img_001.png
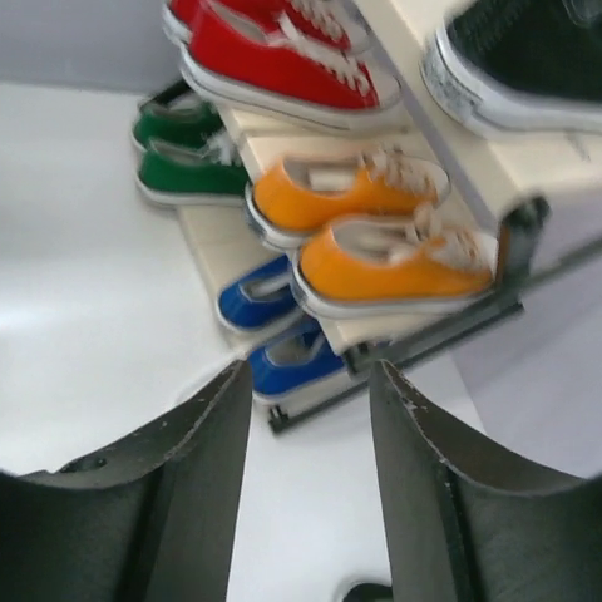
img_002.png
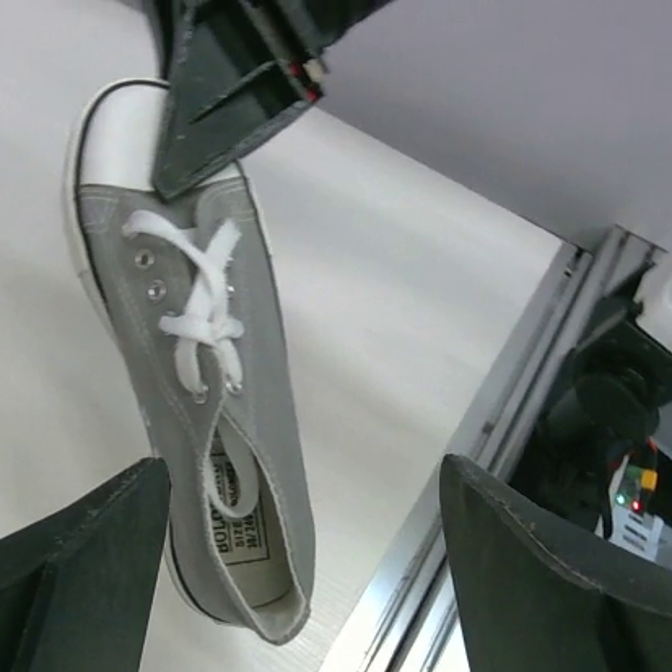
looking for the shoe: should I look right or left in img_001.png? Right
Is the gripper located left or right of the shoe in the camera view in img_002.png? Right
